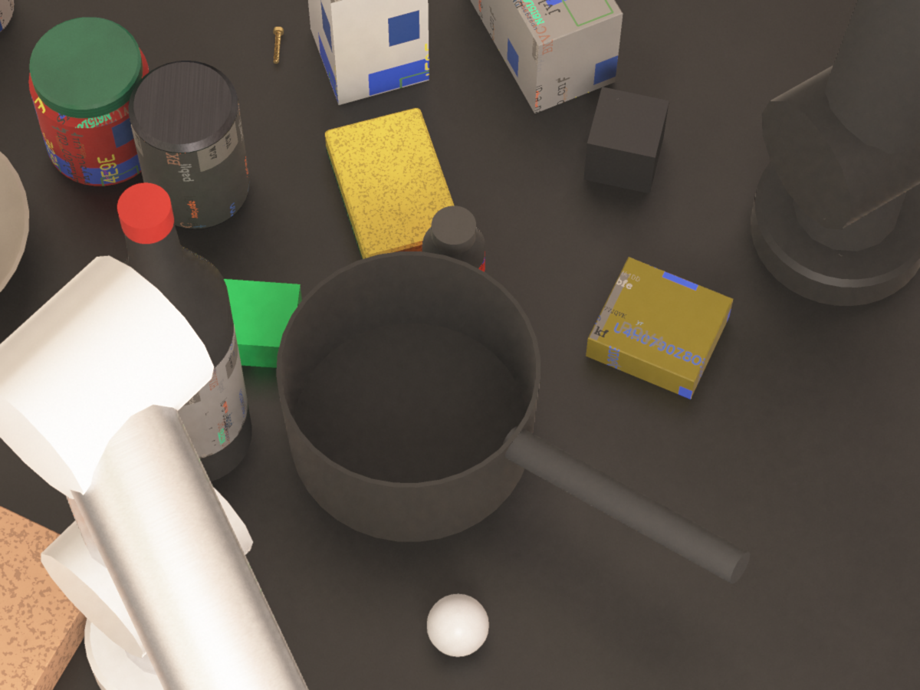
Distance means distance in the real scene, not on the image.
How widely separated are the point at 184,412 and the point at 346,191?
0.249m

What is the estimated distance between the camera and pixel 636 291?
159.3 cm

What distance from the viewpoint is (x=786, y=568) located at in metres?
1.530

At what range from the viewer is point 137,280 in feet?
3.737

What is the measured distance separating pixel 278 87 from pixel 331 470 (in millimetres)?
360

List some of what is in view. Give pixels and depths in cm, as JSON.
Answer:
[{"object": "ball", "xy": [458, 625], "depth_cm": 147.0}, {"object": "box", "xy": [658, 327], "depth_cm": 158.0}]

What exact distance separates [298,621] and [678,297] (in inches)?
13.43

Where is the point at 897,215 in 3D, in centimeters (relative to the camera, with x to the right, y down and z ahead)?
(29.9, -8.9, 158.8)

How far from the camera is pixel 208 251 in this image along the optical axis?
163.8 centimetres

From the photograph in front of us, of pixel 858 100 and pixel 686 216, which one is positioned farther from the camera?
pixel 686 216

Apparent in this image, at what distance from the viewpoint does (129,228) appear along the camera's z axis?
130.2 cm

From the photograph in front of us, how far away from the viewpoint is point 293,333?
151.5cm

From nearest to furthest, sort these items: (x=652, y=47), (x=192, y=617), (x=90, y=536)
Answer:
(x=192, y=617) < (x=90, y=536) < (x=652, y=47)

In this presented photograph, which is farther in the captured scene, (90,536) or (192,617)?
(90,536)

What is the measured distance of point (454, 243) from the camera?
5.052ft

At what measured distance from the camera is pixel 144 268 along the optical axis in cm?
134.0

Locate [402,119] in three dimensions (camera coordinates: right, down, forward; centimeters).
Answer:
(-4.1, -16.1, 166.1)

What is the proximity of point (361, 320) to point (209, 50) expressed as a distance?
26.5cm
